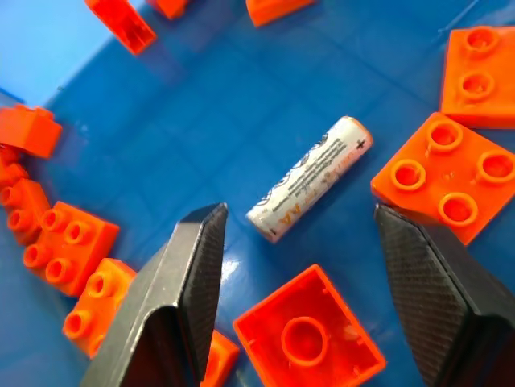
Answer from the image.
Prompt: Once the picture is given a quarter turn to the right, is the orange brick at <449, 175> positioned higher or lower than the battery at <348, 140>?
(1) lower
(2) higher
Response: 1

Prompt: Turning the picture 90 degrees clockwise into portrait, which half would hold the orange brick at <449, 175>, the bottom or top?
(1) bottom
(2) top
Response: 1

